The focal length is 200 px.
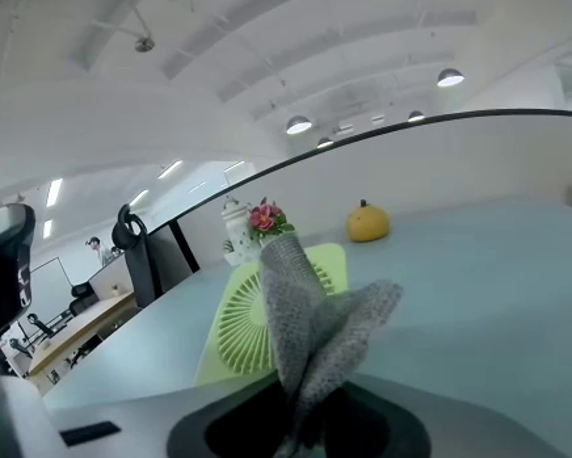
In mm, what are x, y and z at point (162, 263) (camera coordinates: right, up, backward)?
(-642, -155, -938)

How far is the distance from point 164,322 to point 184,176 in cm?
620.8

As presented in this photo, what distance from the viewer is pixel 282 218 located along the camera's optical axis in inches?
18.52

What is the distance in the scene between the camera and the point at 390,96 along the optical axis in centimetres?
471.1

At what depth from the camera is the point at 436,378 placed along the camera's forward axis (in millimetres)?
92

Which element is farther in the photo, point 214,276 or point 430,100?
point 430,100

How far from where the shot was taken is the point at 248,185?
2.222 feet

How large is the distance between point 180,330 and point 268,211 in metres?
0.310

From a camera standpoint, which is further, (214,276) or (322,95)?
(322,95)

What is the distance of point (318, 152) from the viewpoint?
22.48 inches

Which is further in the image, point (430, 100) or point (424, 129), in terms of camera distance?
point (430, 100)

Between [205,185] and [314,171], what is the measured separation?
5791 mm

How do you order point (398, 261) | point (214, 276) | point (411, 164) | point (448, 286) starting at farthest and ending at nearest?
point (214, 276) → point (411, 164) → point (398, 261) → point (448, 286)

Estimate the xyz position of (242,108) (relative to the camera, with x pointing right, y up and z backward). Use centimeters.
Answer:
(-105.6, 285.9, -445.5)

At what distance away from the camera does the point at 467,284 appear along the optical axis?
0.561ft

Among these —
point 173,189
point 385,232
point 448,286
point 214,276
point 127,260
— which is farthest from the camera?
point 173,189

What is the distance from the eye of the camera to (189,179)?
5810 millimetres

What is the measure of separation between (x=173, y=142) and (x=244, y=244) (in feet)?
10.748

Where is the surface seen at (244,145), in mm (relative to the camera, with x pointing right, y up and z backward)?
(-973, 1973, -4587)

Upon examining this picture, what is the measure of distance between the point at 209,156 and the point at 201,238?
3453mm

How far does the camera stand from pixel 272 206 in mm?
469

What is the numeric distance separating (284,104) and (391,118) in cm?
298.8

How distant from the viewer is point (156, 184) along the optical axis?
5325 millimetres
